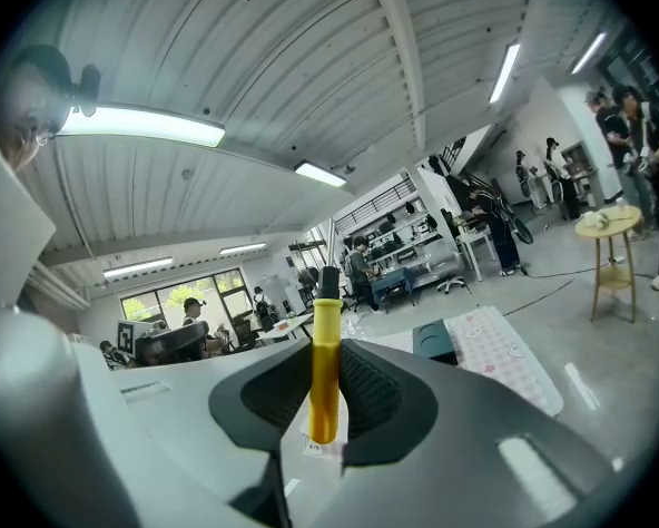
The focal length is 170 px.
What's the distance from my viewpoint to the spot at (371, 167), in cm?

337.0 cm.

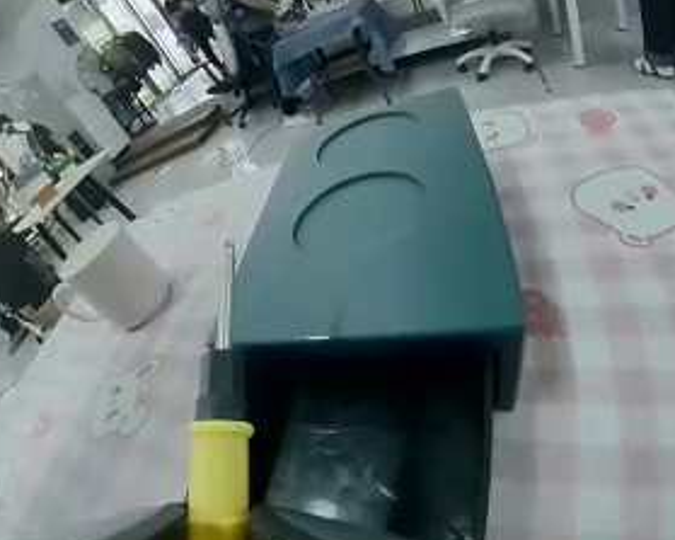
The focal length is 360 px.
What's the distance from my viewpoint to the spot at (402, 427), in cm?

17.6 cm.

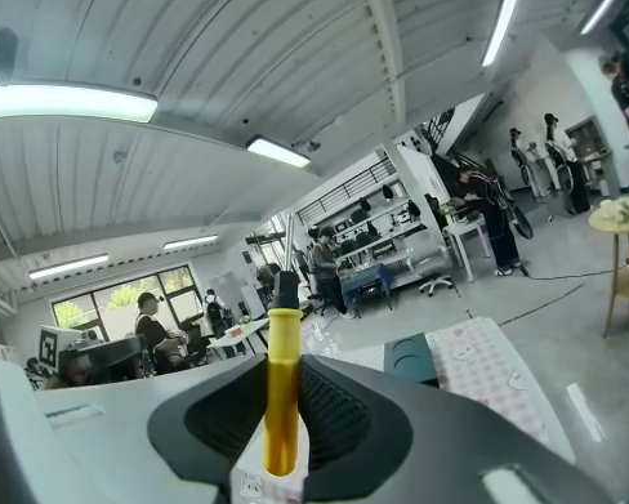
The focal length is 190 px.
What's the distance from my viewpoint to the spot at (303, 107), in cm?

206.2 cm.

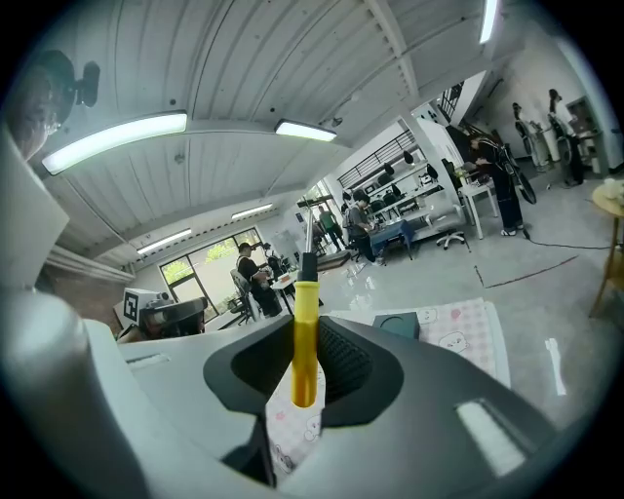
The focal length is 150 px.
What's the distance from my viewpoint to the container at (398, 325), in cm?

39.4 cm.

